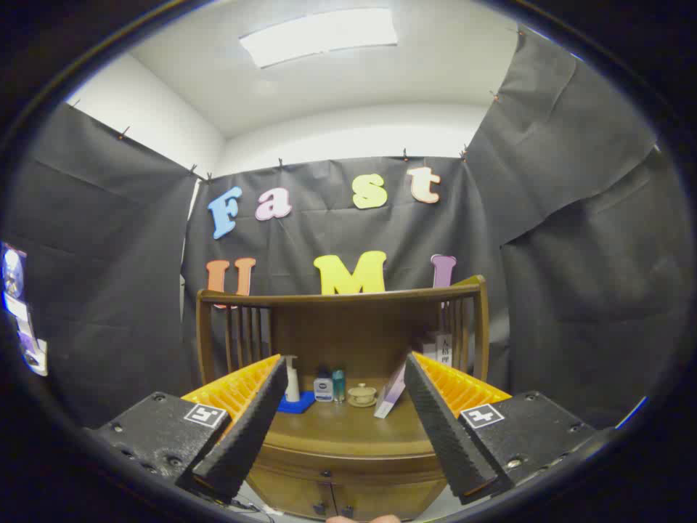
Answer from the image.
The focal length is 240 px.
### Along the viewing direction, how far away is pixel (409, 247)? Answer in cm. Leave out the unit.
114

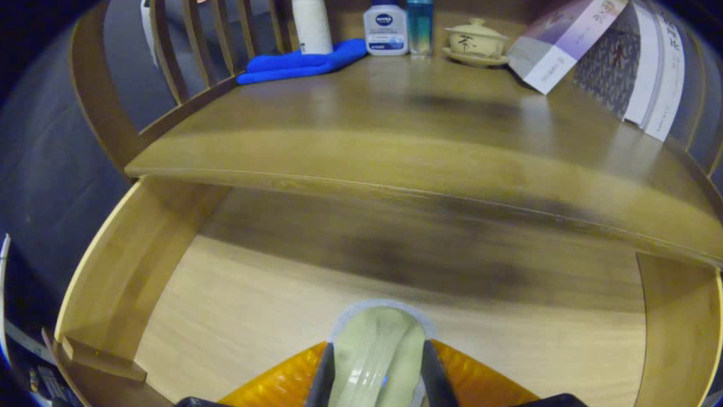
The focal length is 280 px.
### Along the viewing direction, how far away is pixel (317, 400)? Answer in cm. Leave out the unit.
8

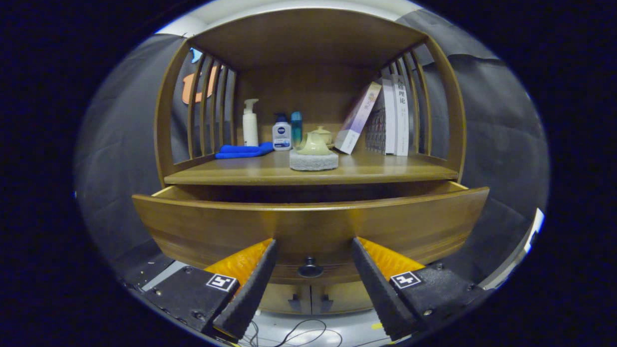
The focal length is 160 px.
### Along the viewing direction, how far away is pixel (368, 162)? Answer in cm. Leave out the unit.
30

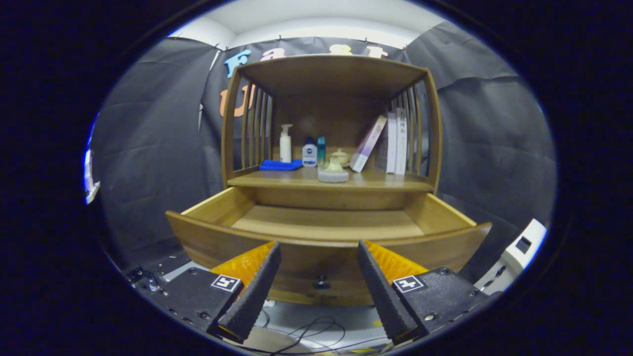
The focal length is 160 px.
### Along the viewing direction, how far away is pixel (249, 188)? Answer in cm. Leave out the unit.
45

